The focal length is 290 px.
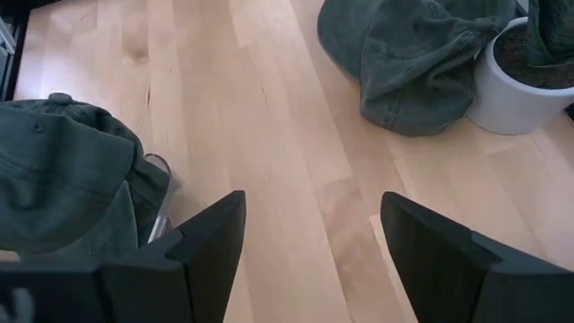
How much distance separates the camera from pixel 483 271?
2.28 inches

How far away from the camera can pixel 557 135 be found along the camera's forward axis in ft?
1.016

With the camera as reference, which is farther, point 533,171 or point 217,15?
point 217,15

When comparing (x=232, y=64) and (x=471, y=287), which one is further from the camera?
(x=232, y=64)

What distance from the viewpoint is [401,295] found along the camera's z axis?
278mm

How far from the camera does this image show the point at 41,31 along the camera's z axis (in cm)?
52.3

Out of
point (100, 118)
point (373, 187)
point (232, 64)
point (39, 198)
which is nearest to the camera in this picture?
point (39, 198)

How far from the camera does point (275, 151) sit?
35.8 centimetres

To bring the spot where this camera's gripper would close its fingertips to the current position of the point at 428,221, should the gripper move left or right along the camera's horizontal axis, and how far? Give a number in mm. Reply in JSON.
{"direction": "right", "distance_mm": 29}

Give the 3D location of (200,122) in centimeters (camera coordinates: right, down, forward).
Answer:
(-11.4, -5.1, 39.1)

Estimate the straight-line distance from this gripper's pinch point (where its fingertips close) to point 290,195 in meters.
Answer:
0.226

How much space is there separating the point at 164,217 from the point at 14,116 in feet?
0.492

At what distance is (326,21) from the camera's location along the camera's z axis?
0.397 meters

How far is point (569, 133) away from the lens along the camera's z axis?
12.15 inches

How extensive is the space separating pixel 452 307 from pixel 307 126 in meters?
0.307

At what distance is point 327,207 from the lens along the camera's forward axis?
32.2cm

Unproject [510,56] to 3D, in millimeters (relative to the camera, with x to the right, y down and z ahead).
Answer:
(211, -98, 270)

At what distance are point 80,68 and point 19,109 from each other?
0.294 meters

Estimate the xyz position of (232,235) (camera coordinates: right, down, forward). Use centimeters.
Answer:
(-1.6, 2.3, 8.9)

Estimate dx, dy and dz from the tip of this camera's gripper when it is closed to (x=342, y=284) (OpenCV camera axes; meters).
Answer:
(0.046, 0.106, 0.181)

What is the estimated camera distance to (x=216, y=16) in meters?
0.465

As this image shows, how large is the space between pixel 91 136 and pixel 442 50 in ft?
1.069

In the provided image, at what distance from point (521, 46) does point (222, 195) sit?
33.7cm

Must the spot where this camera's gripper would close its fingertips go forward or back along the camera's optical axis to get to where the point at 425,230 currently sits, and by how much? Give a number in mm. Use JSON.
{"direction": "back", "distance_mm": 32}

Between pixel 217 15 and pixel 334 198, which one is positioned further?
pixel 217 15

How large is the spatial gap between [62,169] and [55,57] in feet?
1.214

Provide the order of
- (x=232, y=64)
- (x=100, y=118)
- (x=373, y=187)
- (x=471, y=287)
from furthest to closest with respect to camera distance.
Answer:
(x=232, y=64) > (x=373, y=187) > (x=100, y=118) > (x=471, y=287)
